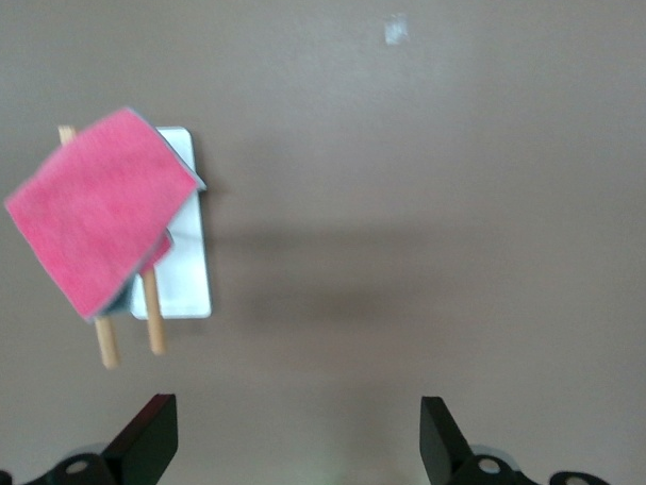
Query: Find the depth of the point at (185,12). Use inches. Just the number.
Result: 18.2
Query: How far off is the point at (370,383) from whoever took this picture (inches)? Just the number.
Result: 22.4
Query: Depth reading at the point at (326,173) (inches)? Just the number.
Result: 19.8
